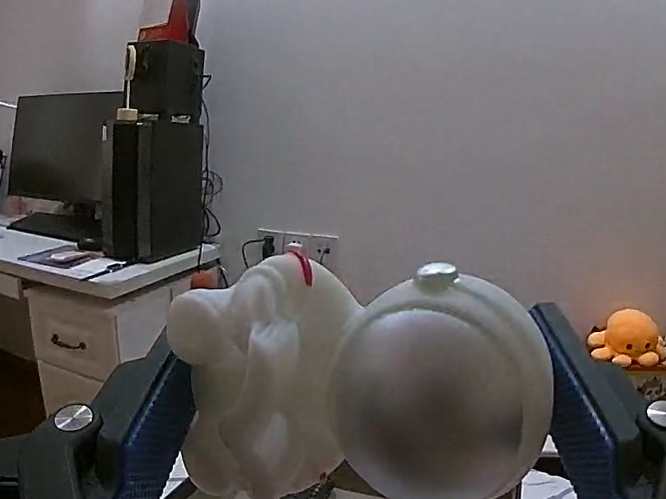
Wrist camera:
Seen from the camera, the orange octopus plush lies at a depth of 113.7 cm.
